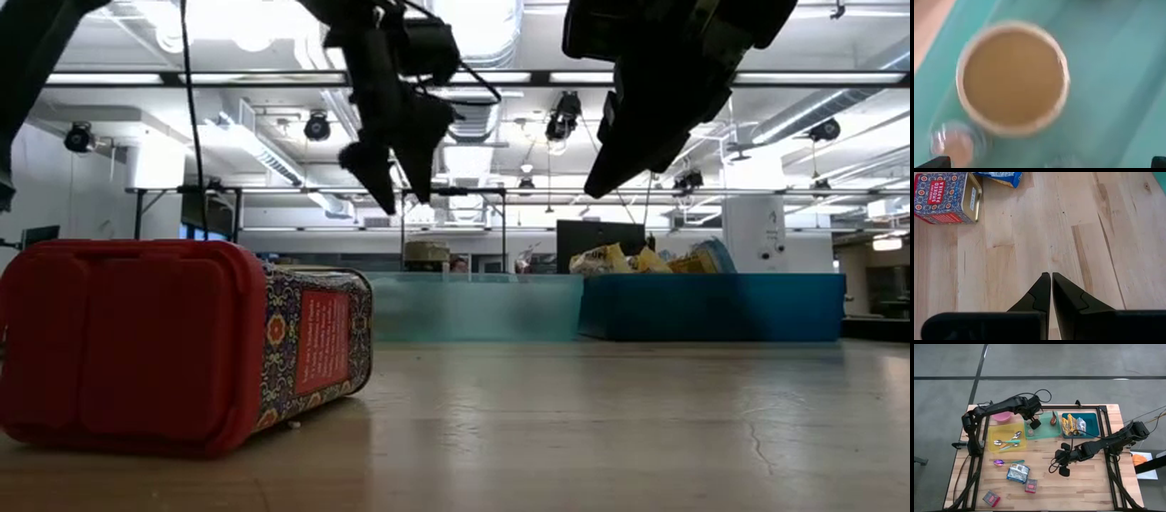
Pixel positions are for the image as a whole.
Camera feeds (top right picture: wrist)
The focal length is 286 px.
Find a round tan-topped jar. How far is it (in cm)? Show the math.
Pixel: (1013, 77)
Endpoints: (1012, 21), (1012, 137)
Size in the image = 137 − 21 = 116 px
True size ≈ 5.9 cm
Distance from the camera = focal length × true size ÷ size in the image = 286 × 5.9 ÷ 116 = 14.5 cm
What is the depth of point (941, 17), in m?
0.257
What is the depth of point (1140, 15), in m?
0.256
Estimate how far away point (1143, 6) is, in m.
0.256
